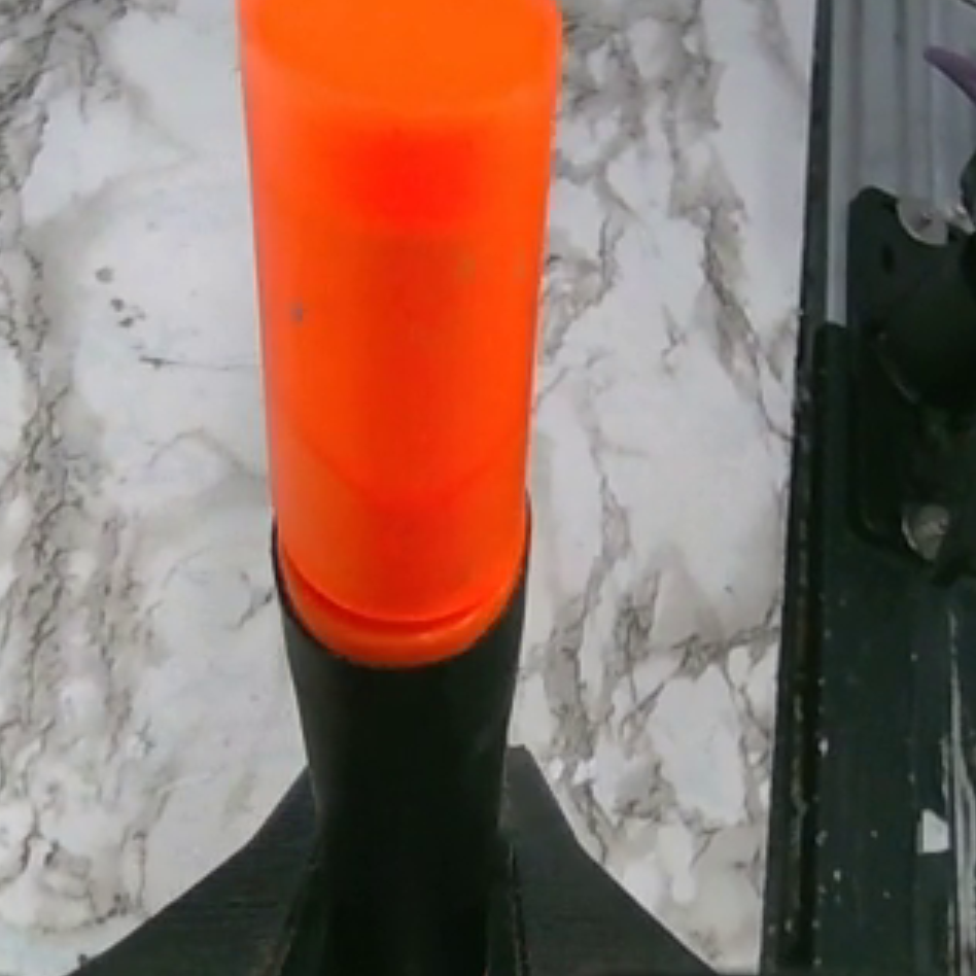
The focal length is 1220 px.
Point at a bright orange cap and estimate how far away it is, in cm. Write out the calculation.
Position in the image: (403, 35)
Endpoints: (260, 288), (538, 288)
Span in the image = 538 - 260 = 278 px
Physical span ~ 1.4 cm
Distance from the camera = focal length * physical span / span in the image = 1220 * 1.4 / 278 = 6.1 cm
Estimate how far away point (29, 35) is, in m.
0.43
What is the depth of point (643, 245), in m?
0.52
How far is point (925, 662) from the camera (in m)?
0.48
